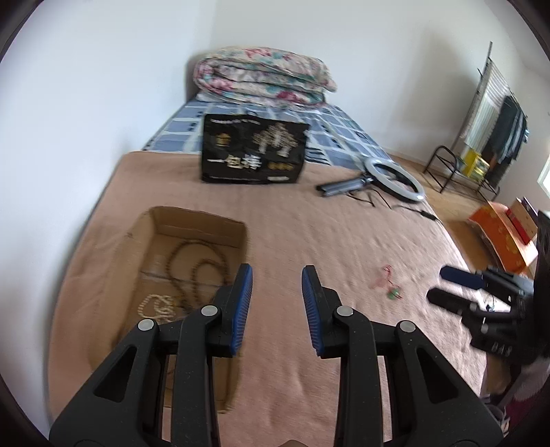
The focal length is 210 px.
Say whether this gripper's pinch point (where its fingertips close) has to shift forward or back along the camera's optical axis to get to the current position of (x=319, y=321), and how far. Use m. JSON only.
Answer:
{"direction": "back", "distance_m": 0.057}

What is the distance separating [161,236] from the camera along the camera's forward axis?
0.319m

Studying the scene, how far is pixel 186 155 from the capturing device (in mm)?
503

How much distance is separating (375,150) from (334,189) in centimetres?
56.8

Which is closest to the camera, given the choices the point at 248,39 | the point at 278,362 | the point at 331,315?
the point at 331,315

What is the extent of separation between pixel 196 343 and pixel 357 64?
179.6cm

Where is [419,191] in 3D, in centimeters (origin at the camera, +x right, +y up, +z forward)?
(50.9, 9.1, 62.5)

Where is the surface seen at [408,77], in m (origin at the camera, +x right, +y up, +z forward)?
(1.139, 1.196, 1.254)

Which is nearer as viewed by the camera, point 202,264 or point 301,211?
point 202,264

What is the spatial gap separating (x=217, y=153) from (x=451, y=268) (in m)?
0.436

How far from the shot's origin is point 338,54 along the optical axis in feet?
3.825

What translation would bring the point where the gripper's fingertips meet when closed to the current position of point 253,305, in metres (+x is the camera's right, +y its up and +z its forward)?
(-0.032, -0.092, 0.153)

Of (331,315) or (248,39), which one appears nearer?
(331,315)

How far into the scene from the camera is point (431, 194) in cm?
144.7

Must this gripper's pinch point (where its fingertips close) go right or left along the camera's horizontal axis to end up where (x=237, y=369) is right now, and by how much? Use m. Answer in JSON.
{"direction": "left", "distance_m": 0.039}

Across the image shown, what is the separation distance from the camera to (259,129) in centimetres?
41.1

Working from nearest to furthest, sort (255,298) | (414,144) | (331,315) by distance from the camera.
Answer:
(331,315) → (255,298) → (414,144)

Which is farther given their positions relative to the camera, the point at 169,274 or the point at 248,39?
the point at 248,39

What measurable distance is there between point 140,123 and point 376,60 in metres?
1.667

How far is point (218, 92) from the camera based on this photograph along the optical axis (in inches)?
35.46

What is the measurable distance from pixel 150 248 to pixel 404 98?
2.054 metres

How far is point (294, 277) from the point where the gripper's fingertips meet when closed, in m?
0.211

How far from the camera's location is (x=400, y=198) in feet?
1.908

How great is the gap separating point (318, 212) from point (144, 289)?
37.0cm

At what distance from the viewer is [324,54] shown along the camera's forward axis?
1.170 metres

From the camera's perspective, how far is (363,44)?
3.577ft

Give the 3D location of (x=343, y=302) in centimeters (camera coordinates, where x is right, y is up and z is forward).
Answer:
(10.9, -13.7, 31.0)
